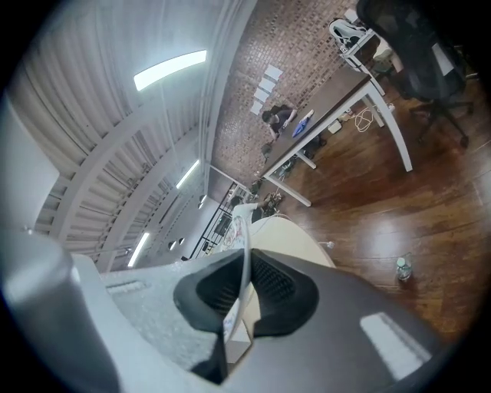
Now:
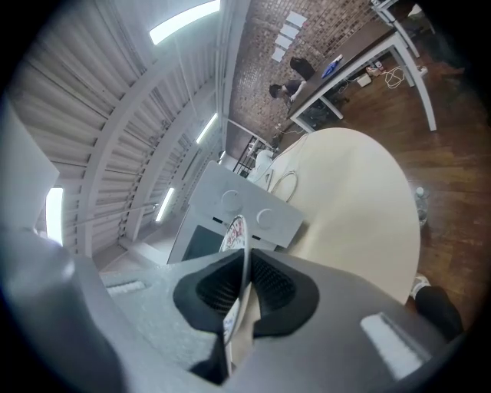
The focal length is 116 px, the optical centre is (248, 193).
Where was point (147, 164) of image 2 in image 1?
[123, 206]
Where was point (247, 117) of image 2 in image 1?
[228, 165]
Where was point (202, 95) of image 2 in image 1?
[186, 142]
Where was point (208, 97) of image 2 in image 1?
[191, 143]
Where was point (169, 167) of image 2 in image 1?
[147, 210]
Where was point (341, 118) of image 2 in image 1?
[314, 168]
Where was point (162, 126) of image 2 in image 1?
[142, 169]
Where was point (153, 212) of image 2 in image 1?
[125, 255]
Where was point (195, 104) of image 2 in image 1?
[177, 150]
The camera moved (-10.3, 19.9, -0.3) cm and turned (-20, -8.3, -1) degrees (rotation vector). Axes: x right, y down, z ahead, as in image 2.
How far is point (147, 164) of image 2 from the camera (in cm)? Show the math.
Match in image 1: (123, 206)
Lens distortion: too large to triangulate
Depth by eye ≈ 223.3 cm
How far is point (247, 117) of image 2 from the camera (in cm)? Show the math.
Match in image 1: (228, 165)
Lens distortion: too large to triangulate
Depth by eye ≈ 392.9 cm
